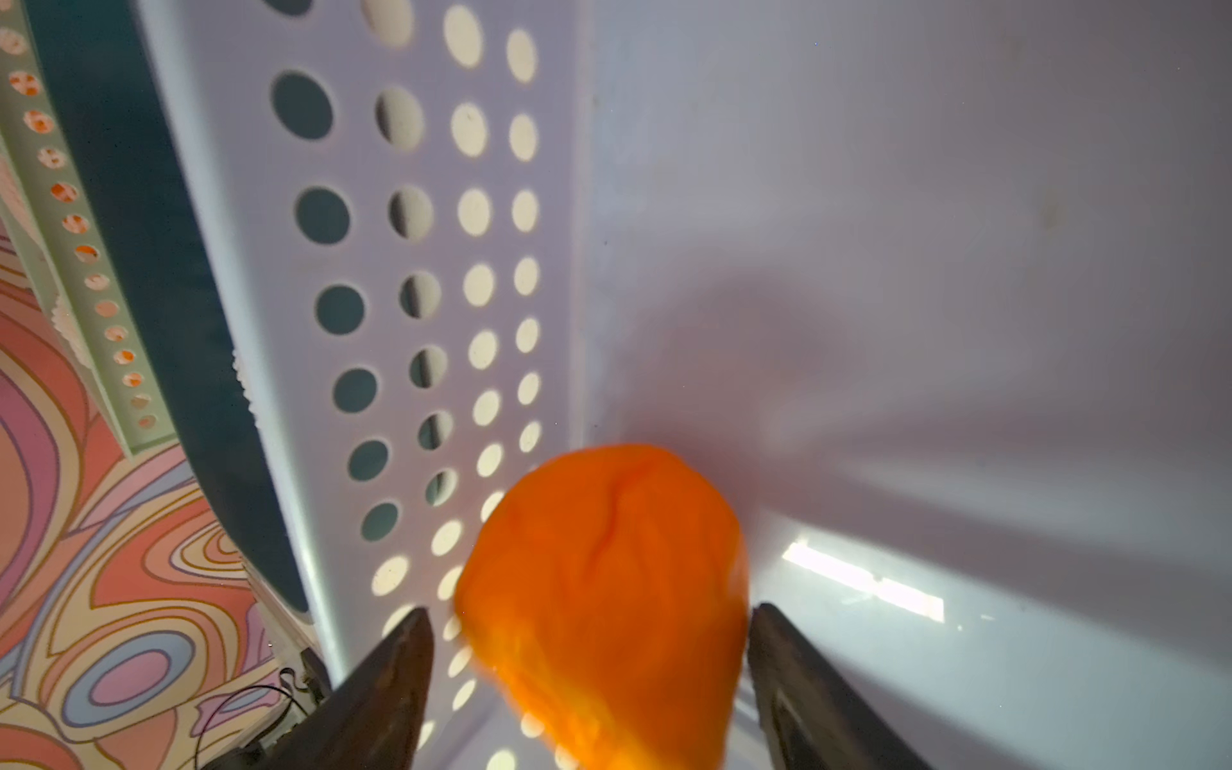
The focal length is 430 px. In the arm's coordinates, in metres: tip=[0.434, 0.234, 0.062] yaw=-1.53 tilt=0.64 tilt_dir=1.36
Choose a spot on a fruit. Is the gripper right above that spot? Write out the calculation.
Fruit: pixel (600, 600)
Where the gripper would land: (598, 630)
Error right in the image ≈ 0.008 m
Error up in the image ≈ 0.020 m
Image right, in the arm's axes = (cos(yaw), sin(yaw)) = (cos(-1.53), sin(-1.53)) = (0.041, -0.999)
Image up, in the arm's axes = (-sin(yaw), cos(yaw)) = (0.999, 0.041)
Move = error right × image right + error up × image up = 0.008 × (0.041, -0.999) + 0.020 × (0.999, 0.041) = (0.020, -0.007) m
New position = tip + move = (0.434, 0.234) + (0.020, -0.007) = (0.454, 0.227) m
Distance to move = √(0.020² + (-0.007)²) = 0.021 m
Lined up (within 0.02 m)? 0.021 ≥ 0.02, so no
